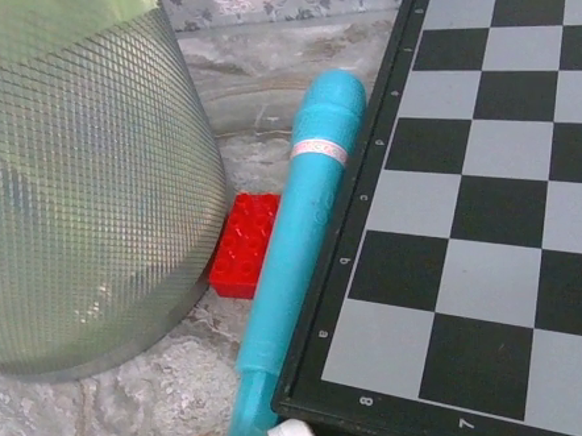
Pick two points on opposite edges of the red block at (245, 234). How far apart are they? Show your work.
True span ≈ 6.5 cm
Endpoints: (228, 296), (256, 195)
Span in pixels = √((256 − 228)² + (296 − 195)²) = 105 px
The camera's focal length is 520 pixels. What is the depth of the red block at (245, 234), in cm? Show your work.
Distance = focal length × true span / span in pixels = 520 × 6.5 / 105 = 32.2 cm
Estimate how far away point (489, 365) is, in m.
0.206
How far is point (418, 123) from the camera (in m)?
0.285
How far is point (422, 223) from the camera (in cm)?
25.0
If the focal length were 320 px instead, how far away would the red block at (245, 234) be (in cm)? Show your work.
Distance = focal length × true span / span in pixels = 320 × 6.5 / 105 = 19.8 cm
